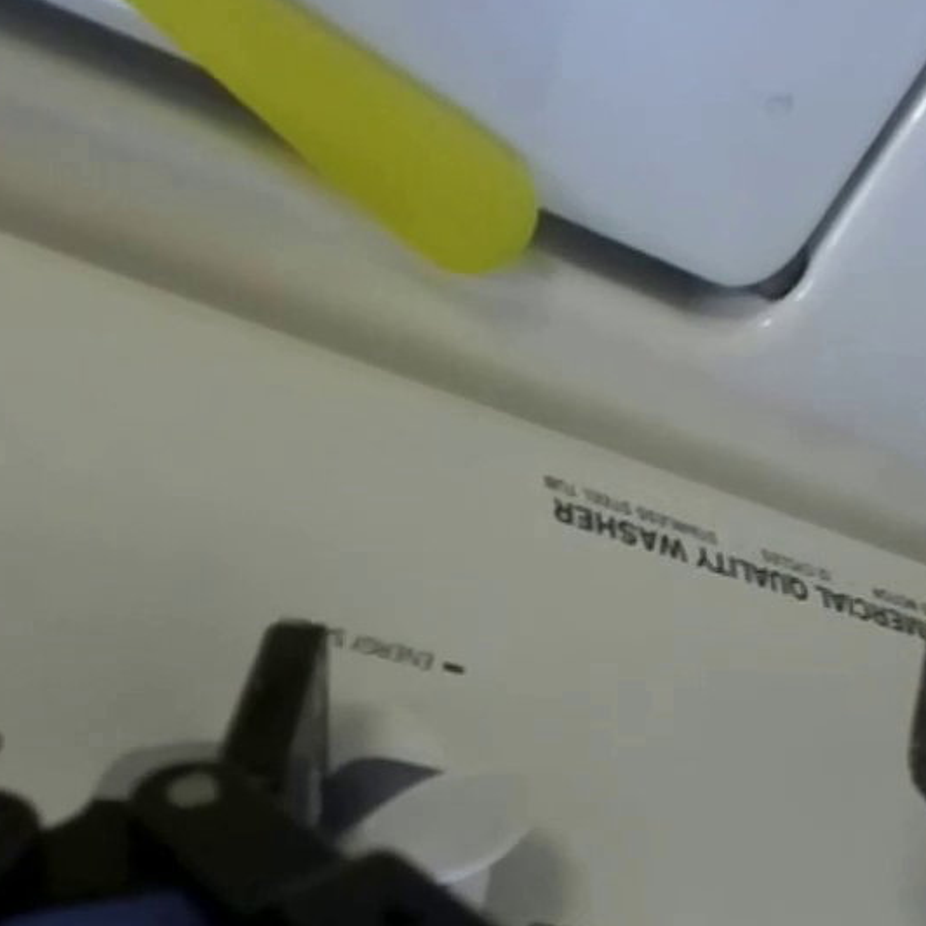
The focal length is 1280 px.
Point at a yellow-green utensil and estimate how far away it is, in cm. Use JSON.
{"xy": [352, 112], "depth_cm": 20.7}
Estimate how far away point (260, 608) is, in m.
0.177
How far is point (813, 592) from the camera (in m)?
0.234
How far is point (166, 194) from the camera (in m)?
0.210
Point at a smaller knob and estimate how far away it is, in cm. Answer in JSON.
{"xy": [444, 818], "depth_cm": 15.8}
